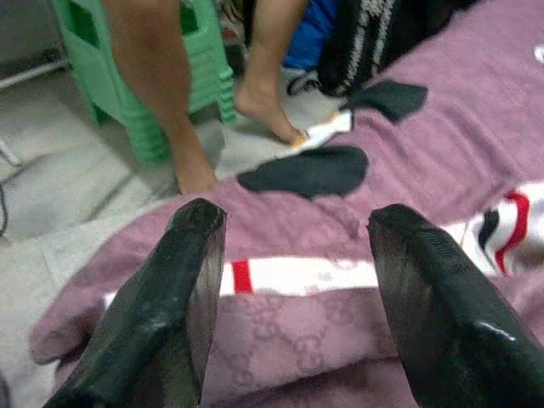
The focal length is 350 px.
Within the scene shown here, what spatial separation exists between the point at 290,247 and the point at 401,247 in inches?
4.61

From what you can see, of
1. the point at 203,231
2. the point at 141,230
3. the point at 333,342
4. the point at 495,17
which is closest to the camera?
the point at 203,231

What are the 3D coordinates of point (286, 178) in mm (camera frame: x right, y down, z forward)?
(11, -15, 253)

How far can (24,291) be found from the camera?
674 mm

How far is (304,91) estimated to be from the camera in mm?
1174

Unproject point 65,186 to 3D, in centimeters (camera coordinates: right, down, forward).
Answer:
(-51.2, -3.1, 85.8)

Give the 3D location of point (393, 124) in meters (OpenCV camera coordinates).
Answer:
(0.108, -0.066, 0.305)

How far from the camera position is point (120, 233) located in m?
0.21

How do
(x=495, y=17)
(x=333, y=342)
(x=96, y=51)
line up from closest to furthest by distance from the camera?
(x=333, y=342) < (x=495, y=17) < (x=96, y=51)

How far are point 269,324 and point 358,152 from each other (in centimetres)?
18.8

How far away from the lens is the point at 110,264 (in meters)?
0.18

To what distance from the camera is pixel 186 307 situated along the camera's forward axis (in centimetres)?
6.0

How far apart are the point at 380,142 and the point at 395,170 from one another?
3.9 cm

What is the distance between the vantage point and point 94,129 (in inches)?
40.38

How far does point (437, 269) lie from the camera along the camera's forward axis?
0.216ft

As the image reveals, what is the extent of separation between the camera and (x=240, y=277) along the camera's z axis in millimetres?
131

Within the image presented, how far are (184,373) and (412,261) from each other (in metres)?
0.05

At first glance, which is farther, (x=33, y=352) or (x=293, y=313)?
(x=33, y=352)

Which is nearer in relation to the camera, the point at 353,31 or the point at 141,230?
the point at 141,230

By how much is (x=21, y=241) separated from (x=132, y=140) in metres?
0.33

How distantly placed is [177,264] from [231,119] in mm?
1003

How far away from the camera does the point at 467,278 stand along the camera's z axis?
0.06m
